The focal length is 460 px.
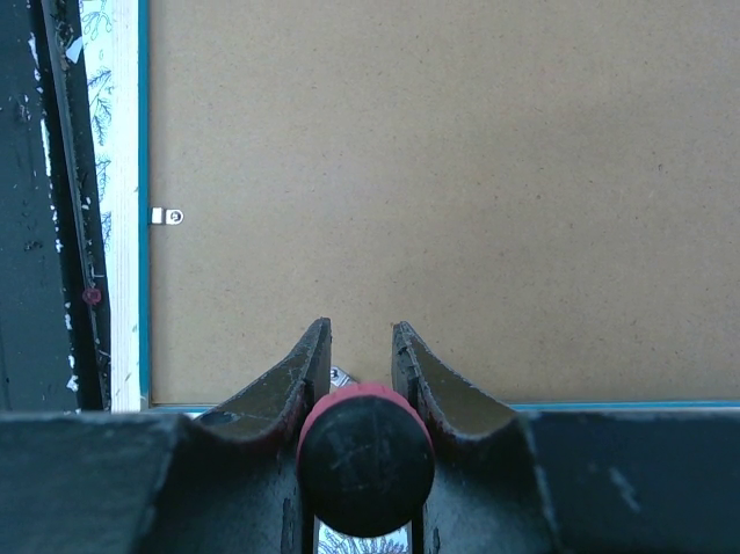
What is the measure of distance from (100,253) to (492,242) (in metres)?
0.207

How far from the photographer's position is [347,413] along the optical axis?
7.6 cm

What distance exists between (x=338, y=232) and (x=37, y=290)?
0.547 ft

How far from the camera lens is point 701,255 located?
21.1 centimetres

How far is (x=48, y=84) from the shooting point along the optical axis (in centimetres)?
25.0

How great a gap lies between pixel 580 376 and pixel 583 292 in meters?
0.039

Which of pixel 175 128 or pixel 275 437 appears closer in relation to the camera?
pixel 275 437

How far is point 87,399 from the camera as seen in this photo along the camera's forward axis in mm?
240

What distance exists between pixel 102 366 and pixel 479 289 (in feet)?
0.666

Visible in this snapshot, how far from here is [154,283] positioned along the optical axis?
23.0 cm

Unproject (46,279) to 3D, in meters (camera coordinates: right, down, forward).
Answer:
(-0.174, 0.002, 0.242)

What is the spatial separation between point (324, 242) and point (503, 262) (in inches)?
3.45

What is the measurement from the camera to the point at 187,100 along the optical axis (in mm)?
234

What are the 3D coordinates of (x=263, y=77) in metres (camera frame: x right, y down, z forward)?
(-0.054, -0.102, 0.231)

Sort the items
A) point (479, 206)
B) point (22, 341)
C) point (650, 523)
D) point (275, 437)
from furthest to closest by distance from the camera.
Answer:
1. point (22, 341)
2. point (479, 206)
3. point (275, 437)
4. point (650, 523)

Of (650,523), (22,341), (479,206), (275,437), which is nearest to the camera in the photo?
(650,523)

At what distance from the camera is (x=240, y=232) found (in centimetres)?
22.8

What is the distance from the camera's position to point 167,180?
0.232 meters

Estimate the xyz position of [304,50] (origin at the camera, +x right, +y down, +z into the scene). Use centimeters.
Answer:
(-3.3, -11.5, 23.0)

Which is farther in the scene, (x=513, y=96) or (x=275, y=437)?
(x=513, y=96)

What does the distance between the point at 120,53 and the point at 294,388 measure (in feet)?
0.798

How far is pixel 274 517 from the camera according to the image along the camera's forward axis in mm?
63
